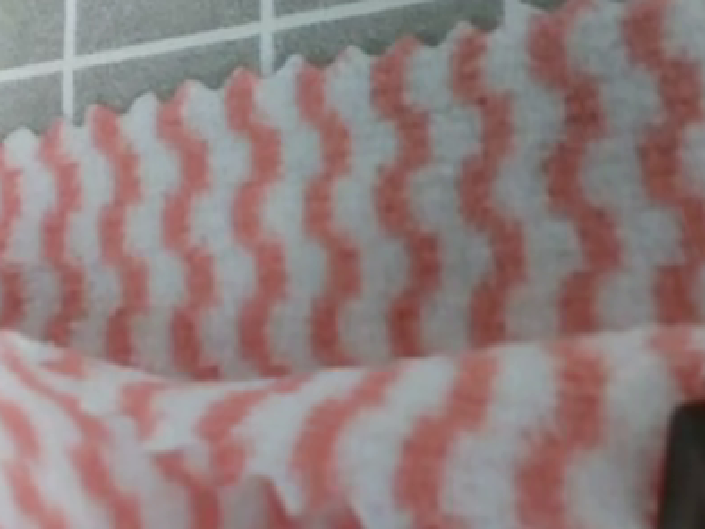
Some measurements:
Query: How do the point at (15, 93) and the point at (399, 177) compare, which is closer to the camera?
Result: the point at (399, 177)
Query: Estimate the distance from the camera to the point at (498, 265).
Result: 17.8 cm
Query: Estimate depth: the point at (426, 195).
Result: 18.5 cm
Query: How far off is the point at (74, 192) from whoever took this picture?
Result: 21.7 cm
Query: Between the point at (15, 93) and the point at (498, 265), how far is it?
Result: 11.4 cm
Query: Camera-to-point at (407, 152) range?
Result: 18.7 cm
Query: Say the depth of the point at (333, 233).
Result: 19.1 cm
